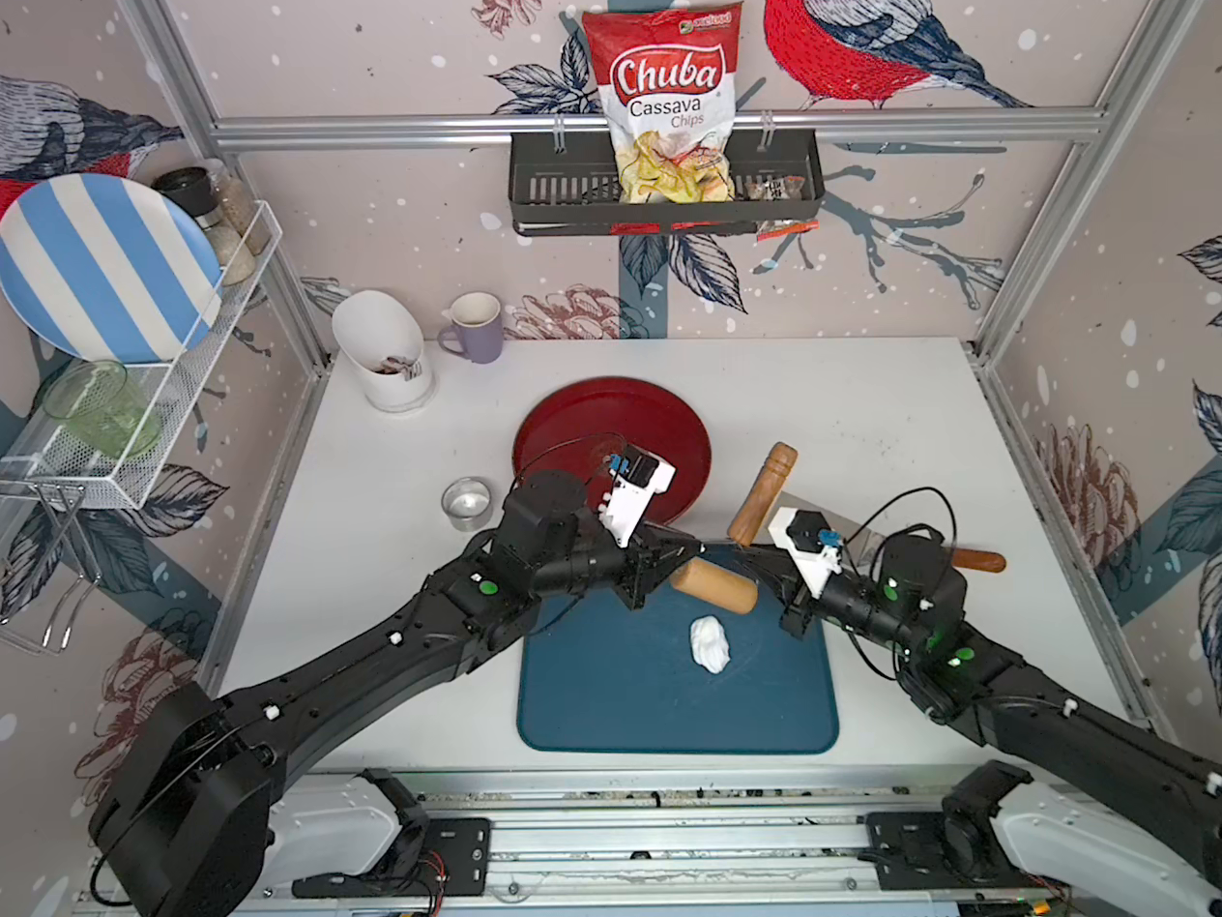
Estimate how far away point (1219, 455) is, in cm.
80.0
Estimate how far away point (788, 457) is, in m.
0.746
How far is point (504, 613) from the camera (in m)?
0.579
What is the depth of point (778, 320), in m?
1.244
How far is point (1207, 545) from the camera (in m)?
0.822
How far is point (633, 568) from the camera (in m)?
0.664
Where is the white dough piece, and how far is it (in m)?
(710, 645), 0.873 m
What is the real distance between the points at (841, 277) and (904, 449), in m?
0.312
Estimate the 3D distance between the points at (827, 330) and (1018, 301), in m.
0.311
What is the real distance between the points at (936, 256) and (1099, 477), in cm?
42.2
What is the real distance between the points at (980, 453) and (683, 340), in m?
0.515
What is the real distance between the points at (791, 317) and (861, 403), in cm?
19.7
